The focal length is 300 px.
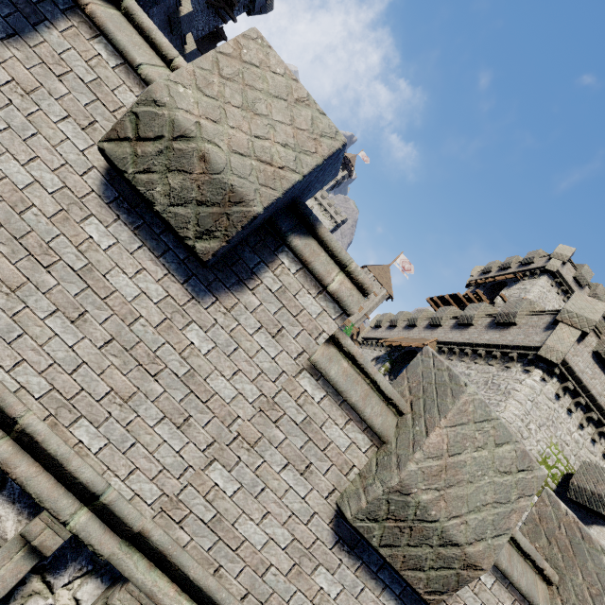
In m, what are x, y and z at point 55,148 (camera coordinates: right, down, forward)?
(-2.24, -1.39, 2.74)

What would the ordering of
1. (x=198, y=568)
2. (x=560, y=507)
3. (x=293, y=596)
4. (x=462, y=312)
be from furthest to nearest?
(x=462, y=312) → (x=560, y=507) → (x=293, y=596) → (x=198, y=568)

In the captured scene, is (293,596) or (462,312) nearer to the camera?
(293,596)

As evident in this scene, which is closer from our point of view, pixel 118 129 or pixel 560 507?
pixel 118 129

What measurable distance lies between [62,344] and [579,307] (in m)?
19.4

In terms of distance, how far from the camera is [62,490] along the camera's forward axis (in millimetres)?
2637

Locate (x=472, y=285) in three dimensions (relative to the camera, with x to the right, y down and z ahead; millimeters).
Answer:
(21070, -2172, 37562)

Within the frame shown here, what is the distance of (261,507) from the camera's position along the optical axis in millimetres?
2945

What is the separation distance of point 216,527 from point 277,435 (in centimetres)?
98

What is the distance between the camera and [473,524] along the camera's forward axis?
2.93 m

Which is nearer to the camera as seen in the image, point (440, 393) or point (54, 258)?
point (54, 258)

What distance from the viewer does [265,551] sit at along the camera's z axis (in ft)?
9.58

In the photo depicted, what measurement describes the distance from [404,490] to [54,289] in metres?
3.62

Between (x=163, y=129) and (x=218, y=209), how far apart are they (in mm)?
782

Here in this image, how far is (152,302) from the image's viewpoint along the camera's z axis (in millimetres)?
2828

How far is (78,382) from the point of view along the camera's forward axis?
2.62 metres

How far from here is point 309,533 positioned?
3.04 metres

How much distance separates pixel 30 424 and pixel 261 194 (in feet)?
8.83

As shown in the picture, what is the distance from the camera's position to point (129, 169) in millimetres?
2598

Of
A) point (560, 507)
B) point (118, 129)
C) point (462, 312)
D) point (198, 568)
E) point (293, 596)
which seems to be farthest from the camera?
point (462, 312)

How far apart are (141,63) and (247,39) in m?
1.06

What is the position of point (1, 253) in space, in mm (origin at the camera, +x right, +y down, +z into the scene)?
(-2552, -413, 2564)

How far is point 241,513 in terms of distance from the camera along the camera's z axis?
9.50ft
